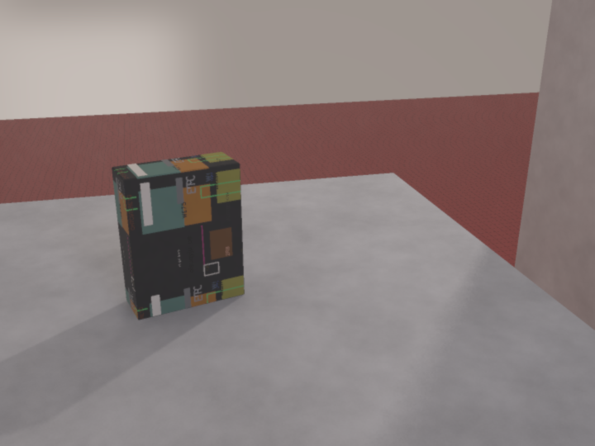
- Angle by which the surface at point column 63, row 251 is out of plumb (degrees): 90°
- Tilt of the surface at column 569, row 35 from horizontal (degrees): 90°
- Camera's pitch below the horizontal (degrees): 22°
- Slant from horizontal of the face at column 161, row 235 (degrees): 90°
